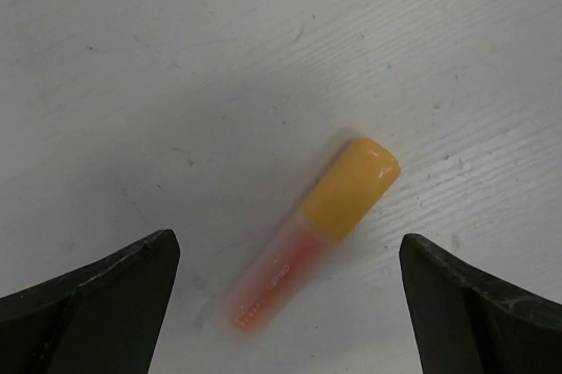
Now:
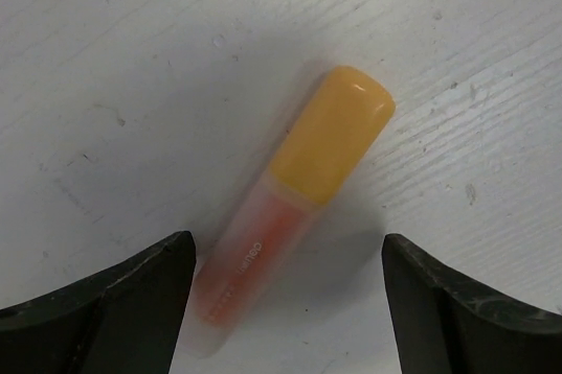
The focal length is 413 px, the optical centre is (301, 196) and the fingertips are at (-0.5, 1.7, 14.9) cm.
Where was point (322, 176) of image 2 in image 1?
[341, 217]
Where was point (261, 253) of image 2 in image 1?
[287, 273]
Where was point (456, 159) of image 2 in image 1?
[445, 214]
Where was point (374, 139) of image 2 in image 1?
[382, 193]
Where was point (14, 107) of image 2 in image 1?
[113, 143]
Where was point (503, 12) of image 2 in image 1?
[486, 107]
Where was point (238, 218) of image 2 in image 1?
[271, 245]
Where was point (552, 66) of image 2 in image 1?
[521, 149]
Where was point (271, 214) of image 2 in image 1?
[299, 244]
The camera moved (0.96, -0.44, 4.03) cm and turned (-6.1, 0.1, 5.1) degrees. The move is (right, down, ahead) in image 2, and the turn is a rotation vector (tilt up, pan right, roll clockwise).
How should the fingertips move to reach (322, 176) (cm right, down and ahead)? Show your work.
In image 1: (341, 217)
Lens distortion: small
With the camera's turn undone = (341, 217) rotated by (6.1, -0.1, -5.1) degrees = (340, 169)
Shift in x = 340 - 322 = 18 px
Pixels from centre = 340 - 301 = 39 px
Depth = (focal length · move right - pixels from centre · move ahead) / shift = (413 · 0.96 - 39 · 4.03) / 18 = (396.48 - 157.17) / 18 = 239.31 / 18 = 13.3 cm
Right of the camera = (x - centre x) · depth / focal length = (322 - 301) · 13.3 / 413 = 0.7 cm
Down from the camera = (y - centre y) · depth / focal length = (176 - 196) · 13.3 / 413 = -0.6 cm
From the fingertips = (right, down, depth) - fingertips = (0.7, -0.6, 13.3) - (-0.5, 1.7, 14.9) = (1.2, -2.3, -1.6) cm
Is that point where the fingertips would close? no
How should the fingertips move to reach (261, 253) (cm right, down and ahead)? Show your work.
In image 1: (287, 273)
Lens distortion: small
With the camera's turn undone = (287, 273) rotated by (6.1, -0.1, -5.1) degrees = (291, 229)
Shift in x = 291 - 261 = 30 px
Pixels from centre = 291 - 301 = -10 px
Depth = (focal length · move right - pixels from centre · move ahead) / shift = (413 · 0.96 - (-10) · 4.03) / 30 = (396.48 - (-40.3)) / 30 = 436.78 / 30 = 14.6 cm
Right of the camera = (x - centre x) · depth / focal length = (261 - 301) · 14.6 / 413 = -1.4 cm
Down from the camera = (y - centre y) · depth / focal length = (253 - 196) · 14.6 / 413 = 2.0 cm
From the fingertips = (right, down, depth) - fingertips = (-1.4, 2.0, 14.6) - (-0.5, 1.7, 14.9) = (-0.9, 0.3, -0.3) cm
Is that point where the fingertips would close? yes
